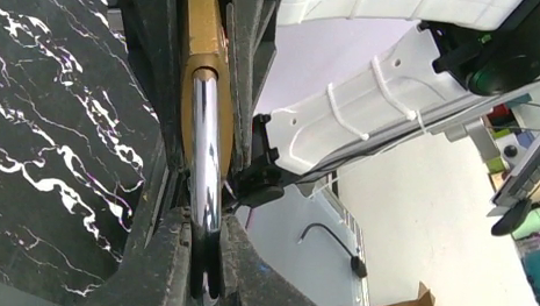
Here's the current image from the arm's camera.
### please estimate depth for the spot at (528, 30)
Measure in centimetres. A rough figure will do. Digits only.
39

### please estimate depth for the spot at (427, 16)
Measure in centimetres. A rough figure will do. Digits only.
39

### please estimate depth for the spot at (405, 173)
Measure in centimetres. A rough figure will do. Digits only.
306

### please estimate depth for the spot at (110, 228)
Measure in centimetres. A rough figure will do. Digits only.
49

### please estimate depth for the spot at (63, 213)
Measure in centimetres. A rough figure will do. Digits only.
44

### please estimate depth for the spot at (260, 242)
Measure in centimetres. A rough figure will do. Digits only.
75

